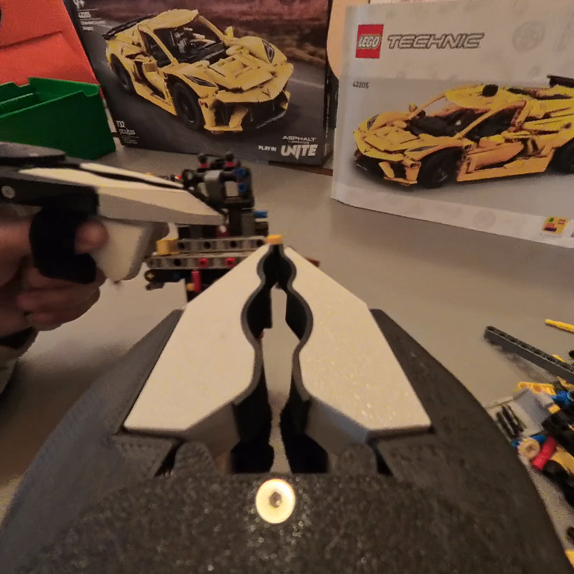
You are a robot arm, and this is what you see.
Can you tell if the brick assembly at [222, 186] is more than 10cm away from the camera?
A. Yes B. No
A
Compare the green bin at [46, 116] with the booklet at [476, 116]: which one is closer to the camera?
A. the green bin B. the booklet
B
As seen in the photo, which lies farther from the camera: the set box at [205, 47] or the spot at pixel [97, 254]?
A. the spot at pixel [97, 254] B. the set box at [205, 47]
B
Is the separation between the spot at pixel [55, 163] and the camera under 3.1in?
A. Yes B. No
B
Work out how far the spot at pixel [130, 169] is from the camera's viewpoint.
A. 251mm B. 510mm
B
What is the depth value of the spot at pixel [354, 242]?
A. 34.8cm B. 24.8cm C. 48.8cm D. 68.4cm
A
